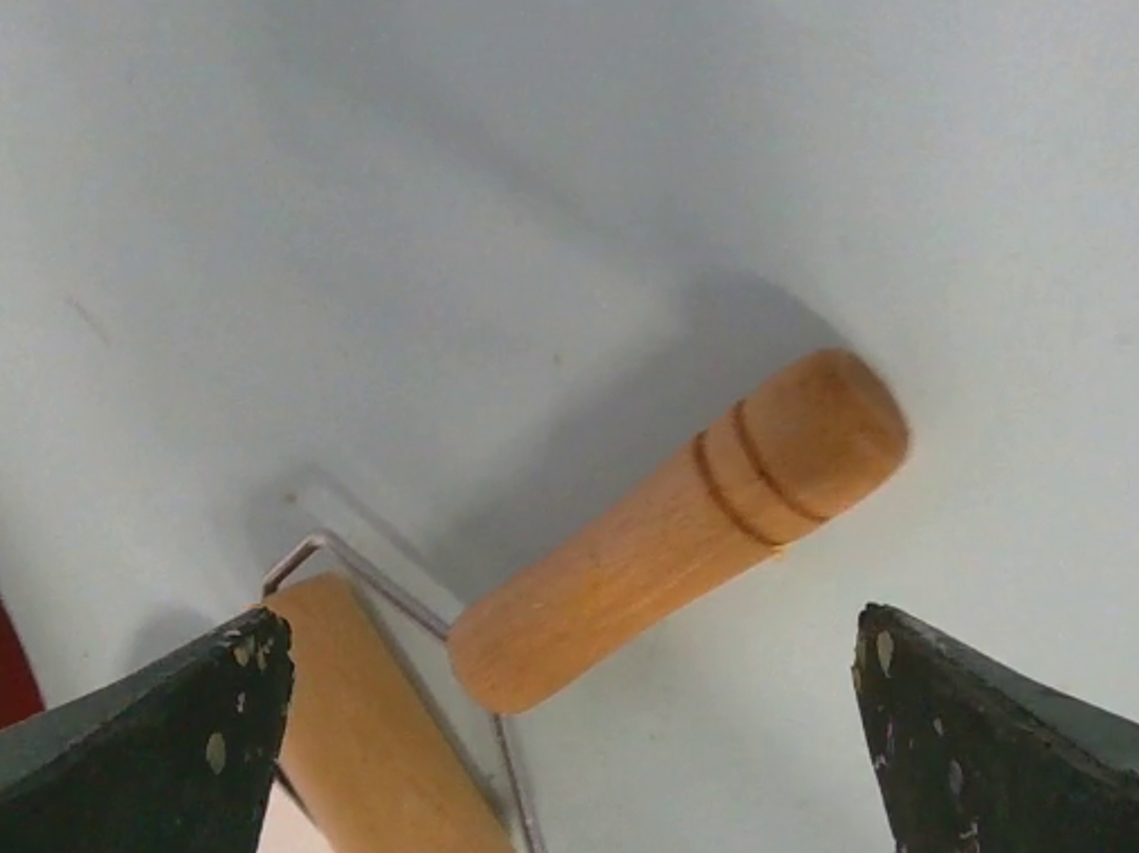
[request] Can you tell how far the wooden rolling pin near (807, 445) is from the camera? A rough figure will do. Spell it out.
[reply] Eighteen centimetres
